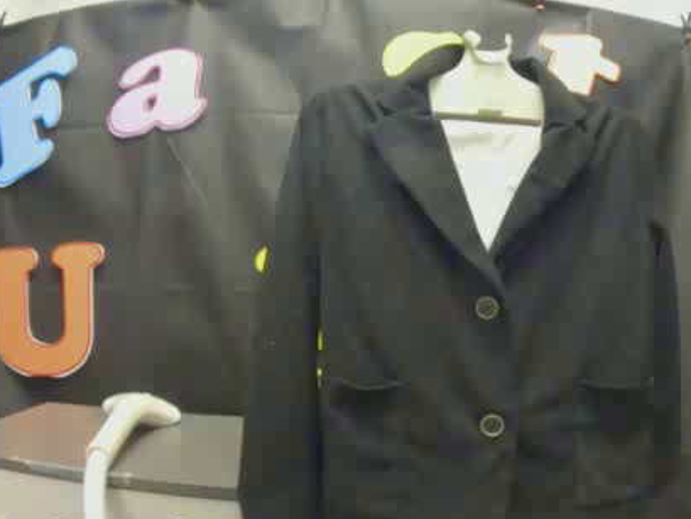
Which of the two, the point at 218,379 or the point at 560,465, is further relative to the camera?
the point at 218,379

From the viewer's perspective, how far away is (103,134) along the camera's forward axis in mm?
1068

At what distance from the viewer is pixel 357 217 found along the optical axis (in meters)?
0.565

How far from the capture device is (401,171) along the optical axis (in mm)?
567

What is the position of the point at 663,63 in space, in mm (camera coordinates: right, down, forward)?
(732, -594, 1093)

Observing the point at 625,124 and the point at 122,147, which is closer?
the point at 625,124

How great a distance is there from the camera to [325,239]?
0.567 m

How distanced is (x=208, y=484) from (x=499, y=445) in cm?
31.4

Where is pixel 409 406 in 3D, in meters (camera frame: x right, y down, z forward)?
(0.060, 0.162, 0.504)

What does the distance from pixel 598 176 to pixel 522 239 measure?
0.140 meters

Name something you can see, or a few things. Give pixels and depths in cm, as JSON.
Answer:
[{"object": "black blazer", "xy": [463, 337], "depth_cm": 52.0}]

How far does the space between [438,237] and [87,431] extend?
56.3cm

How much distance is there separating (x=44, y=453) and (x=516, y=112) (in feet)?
2.482

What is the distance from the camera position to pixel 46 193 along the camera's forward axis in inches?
41.37

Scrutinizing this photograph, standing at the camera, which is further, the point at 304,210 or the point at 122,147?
the point at 122,147

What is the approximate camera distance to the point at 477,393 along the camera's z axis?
501mm

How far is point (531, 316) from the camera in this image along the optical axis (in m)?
0.532

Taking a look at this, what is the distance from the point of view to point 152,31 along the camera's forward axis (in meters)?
1.104
